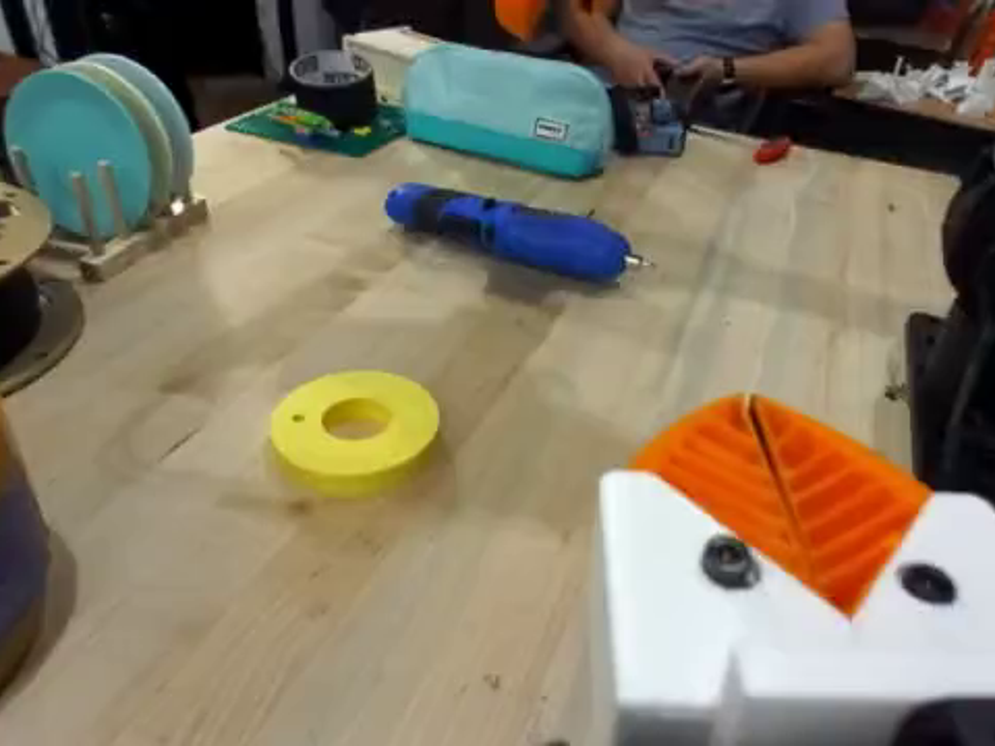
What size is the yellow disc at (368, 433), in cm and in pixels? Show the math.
Real size ≈ 8.5 cm
Edges: (272, 433), (436, 433)
Apparent size = 436 − 272 = 164 px
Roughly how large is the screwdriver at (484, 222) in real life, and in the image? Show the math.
Real size ≈ 22.3 cm
Edges: (386, 198), (650, 264)
Apparent size = √((650 − 386)² + (264 − 198)²) = 272 px
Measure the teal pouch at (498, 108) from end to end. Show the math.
Real size ≈ 22.3 cm
Edges: (405, 93), (612, 127)
Apparent size = √((612 − 405)² + (127 − 93)²) = 210 px
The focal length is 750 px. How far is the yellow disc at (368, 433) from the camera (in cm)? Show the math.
Depth = focal length × real size / apparent size = 750 × 8.5 / 164 = 38.9 cm
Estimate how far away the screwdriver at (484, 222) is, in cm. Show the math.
Depth = focal length × real size / apparent size = 750 × 22.3 / 272 = 61.5 cm
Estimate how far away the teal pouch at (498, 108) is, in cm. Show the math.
Depth = focal length × real size / apparent size = 750 × 22.3 / 210 = 79.6 cm
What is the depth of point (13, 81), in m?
1.162
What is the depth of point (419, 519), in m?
0.377
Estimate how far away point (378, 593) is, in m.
0.338
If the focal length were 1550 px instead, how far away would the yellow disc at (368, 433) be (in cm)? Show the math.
Depth = focal length × real size / apparent size = 1550 × 8.5 / 164 = 80.3 cm
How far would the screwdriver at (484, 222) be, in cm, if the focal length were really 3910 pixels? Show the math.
Depth = focal length × real size / apparent size = 3910 × 22.3 / 272 = 320.6 cm
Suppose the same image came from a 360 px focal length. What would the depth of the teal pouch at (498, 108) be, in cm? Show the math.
Depth = focal length × real size / apparent size = 360 × 22.3 / 210 = 38.2 cm
